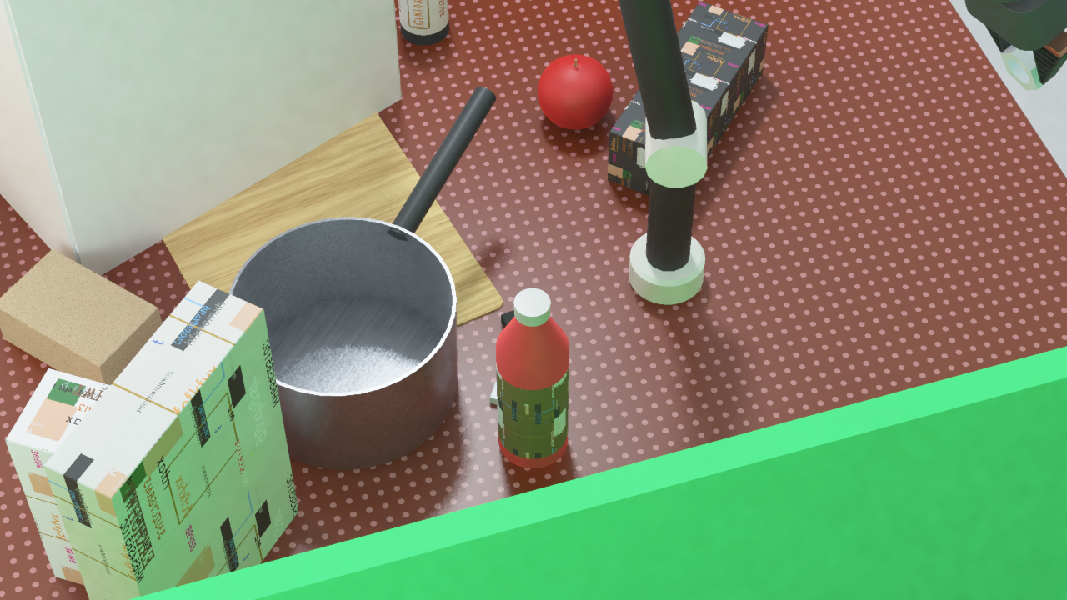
camera range to the bottle near (533, 383) = 1.67 meters
depth margin the pot near (363, 323) over the spot at (732, 541) = 0.71 meters
the spot at (719, 72) depth from viewpoint = 1.98 meters
estimated depth of the box near (76, 319) = 1.81 meters
the spot at (259, 388)/the spot at (427, 121) farther from lens = the spot at (427, 121)
estimated 3D distance, the spot at (719, 72) to the spot at (1010, 22) = 0.46 meters
measured distance the box near (76, 319) to the pot near (363, 323) = 0.26 meters
